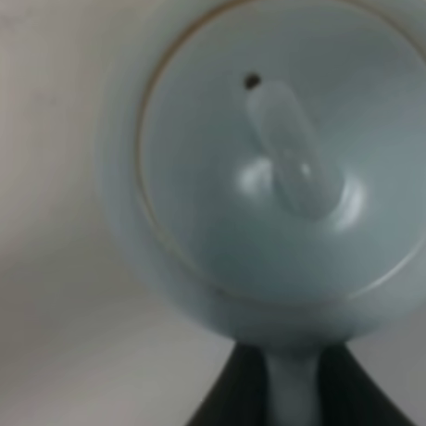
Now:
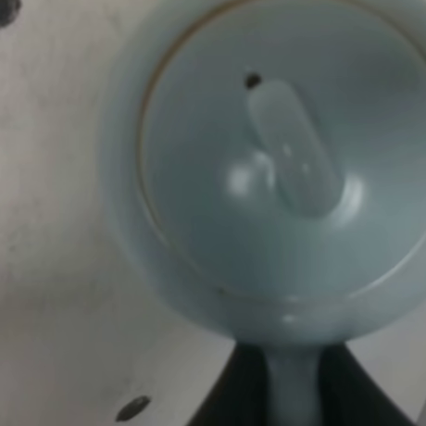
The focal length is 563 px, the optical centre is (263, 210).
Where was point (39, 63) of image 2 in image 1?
out of view
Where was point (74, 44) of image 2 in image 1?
out of view
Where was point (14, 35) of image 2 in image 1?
out of view
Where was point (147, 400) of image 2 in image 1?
out of view
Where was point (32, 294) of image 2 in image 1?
out of view
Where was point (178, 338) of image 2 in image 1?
out of view
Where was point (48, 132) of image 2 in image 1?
out of view
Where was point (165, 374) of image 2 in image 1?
out of view
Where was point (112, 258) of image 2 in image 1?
out of view
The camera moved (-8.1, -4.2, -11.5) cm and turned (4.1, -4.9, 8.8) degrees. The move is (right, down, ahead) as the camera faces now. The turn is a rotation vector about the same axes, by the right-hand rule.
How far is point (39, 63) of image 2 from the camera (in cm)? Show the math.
Match in image 1: out of view, so can't triangulate
Depth by eye ≈ 16.0 cm
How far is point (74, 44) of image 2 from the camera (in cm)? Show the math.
Match in image 1: out of view, so can't triangulate
Depth by eye ≈ 16.4 cm
